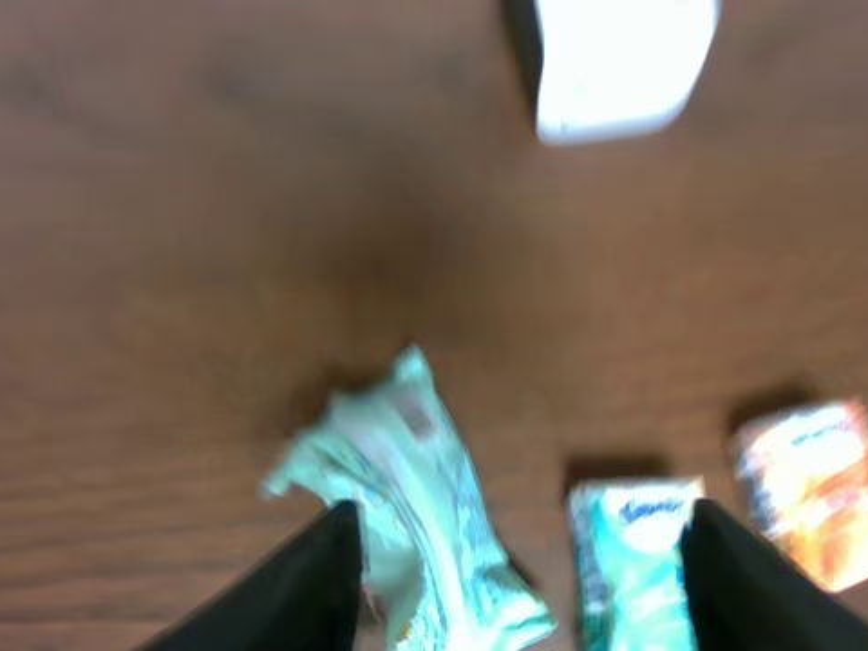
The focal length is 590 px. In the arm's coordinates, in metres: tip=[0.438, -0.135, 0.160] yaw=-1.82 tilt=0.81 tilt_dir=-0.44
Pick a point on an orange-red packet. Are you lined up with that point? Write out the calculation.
Orange-red packet: pixel (827, 512)
Where the gripper would land if lowered straight down: (447, 530)
Gap right in the image ≈ 0.163 m
Gap up in the image ≈ 0.008 m
Image right, in the arm's axes = (cos(yaw), sin(yaw)) = (cos(-1.82), sin(-1.82)) = (-0.247, -0.969)
Image up, in the arm's axes = (-sin(yaw), cos(yaw)) = (0.969, -0.247)
Move = gap right × image right + gap up × image up = 0.163 × (-0.247, -0.969) + 0.008 × (0.969, -0.247) = (-0.033, -0.160) m
New position = tip + move = (0.438, -0.135) + (-0.033, -0.160) = (0.405, -0.295) m
Length of the move = √((-0.033)² + (-0.160)²) = 0.163 m
Lined up (within 0.02 m)? 0.163 ≥ 0.02, so no
